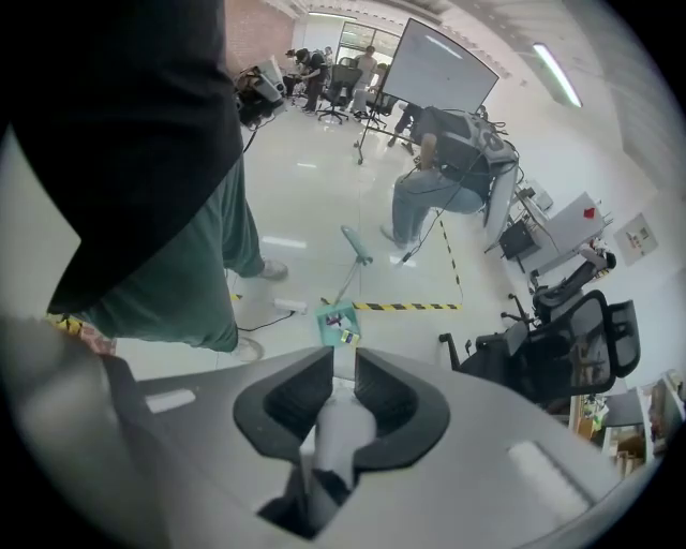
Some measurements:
Report the depth value at the point at (351, 186). Use meters. Roughly is fine. Reply in plain English.
From the lens, the point at (351, 186) is about 1.6 metres away.
Tell which is farther away: the point at (446, 261) or the point at (279, 264). Reply in plain English.
In terms of distance to the camera, between the point at (446, 261) and the point at (279, 264) the larger belongs to the point at (446, 261).
Is the gap between the camera and the point at (476, 247) smaller than 0.7 metres?
no
How far back from the lens is the point at (276, 204)? Use meters. Roughly is fine. Reply in plain English.
In camera coordinates, the point at (276, 204) has a depth of 1.3 metres.
The point at (277, 214) and the point at (258, 162): which is further from the camera? Reply in plain English.
Between the point at (277, 214) and the point at (258, 162), the more distant from the lens is the point at (258, 162).
